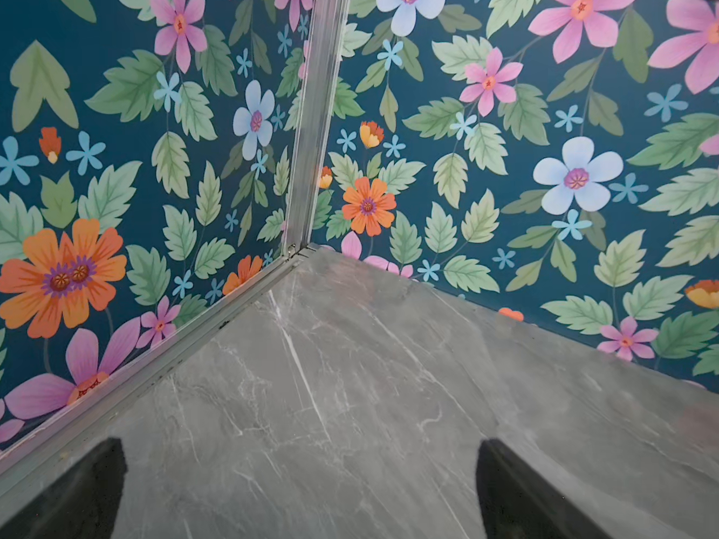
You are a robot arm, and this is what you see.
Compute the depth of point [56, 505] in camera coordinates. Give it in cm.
6.2
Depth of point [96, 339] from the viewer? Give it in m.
0.304
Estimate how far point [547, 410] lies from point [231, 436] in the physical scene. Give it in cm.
30.7
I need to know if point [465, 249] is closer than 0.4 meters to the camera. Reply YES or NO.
NO
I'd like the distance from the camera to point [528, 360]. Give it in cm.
46.1
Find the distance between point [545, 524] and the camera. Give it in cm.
7.7
